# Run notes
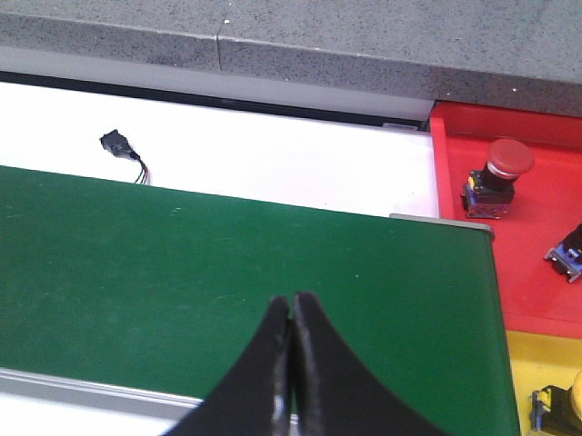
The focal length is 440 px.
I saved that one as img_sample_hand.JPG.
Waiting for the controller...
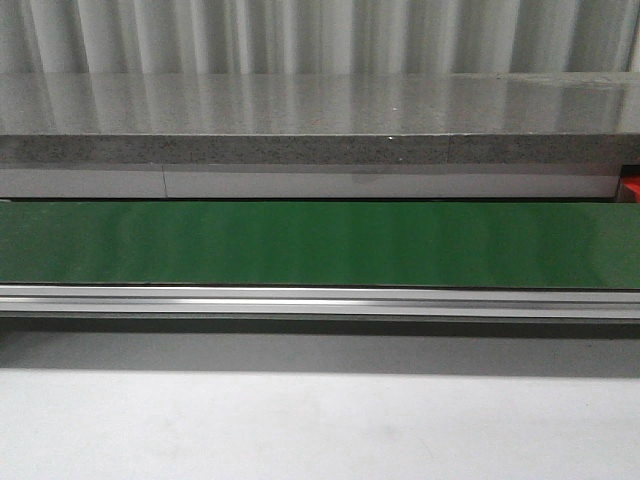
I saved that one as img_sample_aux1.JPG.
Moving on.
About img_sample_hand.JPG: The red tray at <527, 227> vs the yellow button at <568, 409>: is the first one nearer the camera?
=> nope
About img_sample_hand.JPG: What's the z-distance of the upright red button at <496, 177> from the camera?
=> 374 millimetres
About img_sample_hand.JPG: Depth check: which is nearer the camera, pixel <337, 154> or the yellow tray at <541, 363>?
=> the yellow tray at <541, 363>
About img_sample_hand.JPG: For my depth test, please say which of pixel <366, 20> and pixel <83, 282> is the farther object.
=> pixel <366, 20>
